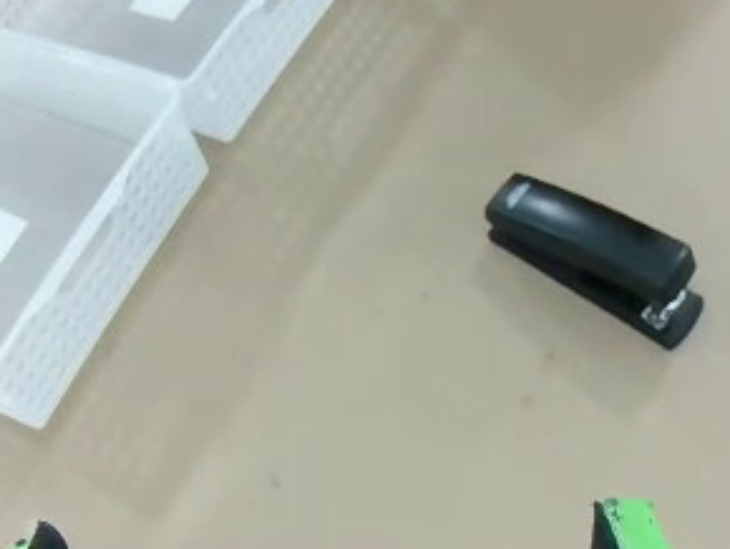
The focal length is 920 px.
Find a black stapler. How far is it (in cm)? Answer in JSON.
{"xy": [615, 260], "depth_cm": 42.0}
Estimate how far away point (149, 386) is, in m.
0.50
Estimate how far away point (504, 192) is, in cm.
46.4
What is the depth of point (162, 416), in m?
0.49
